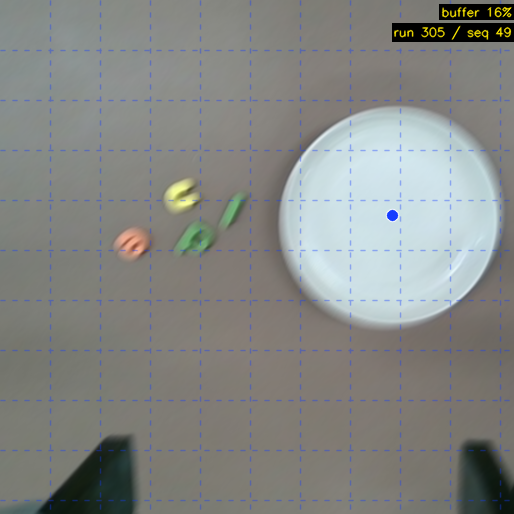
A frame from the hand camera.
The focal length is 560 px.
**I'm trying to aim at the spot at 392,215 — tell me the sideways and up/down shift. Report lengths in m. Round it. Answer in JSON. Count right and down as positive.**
{"right_m": 0.06, "down_m": -0.05}

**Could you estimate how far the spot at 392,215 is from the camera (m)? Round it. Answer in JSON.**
{"answer_m": 0.53}

